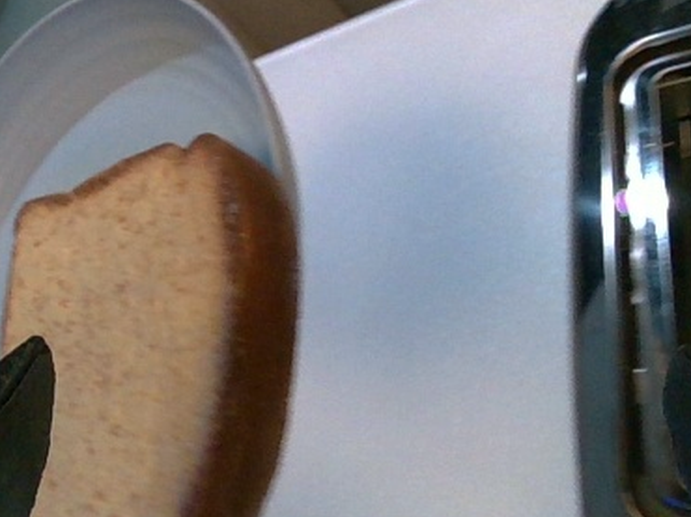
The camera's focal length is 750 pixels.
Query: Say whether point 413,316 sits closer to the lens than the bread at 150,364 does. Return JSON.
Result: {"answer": false}
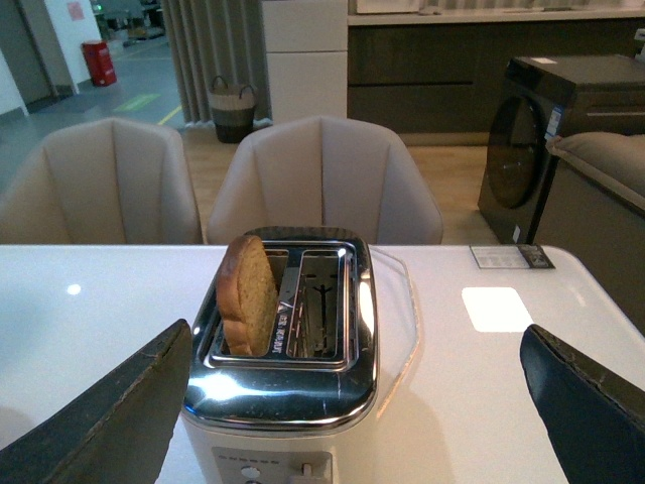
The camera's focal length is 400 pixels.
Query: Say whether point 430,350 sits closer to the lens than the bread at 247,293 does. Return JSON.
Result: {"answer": false}
